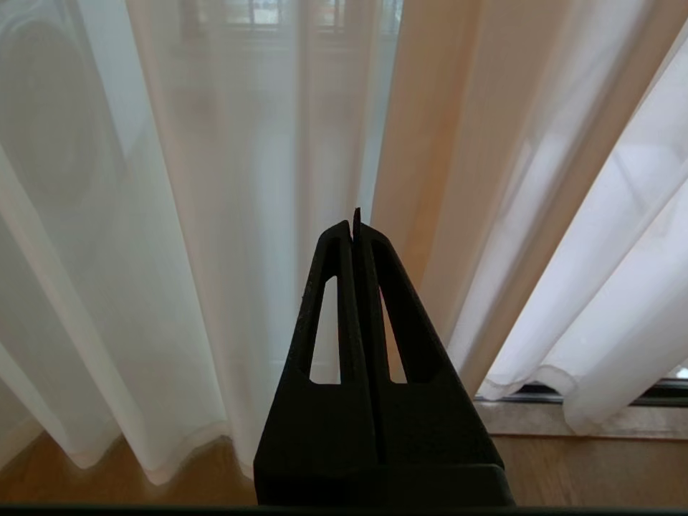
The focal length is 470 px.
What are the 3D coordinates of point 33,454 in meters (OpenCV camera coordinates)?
(-0.709, 0.448, 1.009)

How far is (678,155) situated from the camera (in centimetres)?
63.4

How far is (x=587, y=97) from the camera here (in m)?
0.43

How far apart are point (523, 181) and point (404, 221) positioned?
136mm

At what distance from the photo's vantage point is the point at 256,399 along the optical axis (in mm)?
797

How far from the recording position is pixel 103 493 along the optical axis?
0.97m

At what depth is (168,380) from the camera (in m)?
0.87

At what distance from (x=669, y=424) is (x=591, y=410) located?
274 millimetres

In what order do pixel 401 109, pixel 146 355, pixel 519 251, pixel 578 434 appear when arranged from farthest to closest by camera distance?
1. pixel 578 434
2. pixel 146 355
3. pixel 519 251
4. pixel 401 109

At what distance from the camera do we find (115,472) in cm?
99.3

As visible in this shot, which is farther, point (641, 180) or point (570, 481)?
point (570, 481)

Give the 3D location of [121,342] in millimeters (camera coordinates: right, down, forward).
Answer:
(-372, 142, 756)

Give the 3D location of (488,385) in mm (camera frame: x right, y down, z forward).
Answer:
(335, 297, 1106)

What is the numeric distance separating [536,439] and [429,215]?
87.3 cm

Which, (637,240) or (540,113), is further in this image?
(637,240)

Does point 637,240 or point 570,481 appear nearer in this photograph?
point 637,240

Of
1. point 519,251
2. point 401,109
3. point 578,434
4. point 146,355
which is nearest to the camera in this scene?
point 401,109

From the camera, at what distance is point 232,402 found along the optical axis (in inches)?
30.83

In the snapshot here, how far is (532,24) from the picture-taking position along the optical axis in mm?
409

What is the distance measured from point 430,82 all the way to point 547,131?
0.15 meters

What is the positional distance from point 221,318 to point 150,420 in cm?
39.7

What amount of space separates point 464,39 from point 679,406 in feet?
4.11

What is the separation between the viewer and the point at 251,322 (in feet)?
2.20
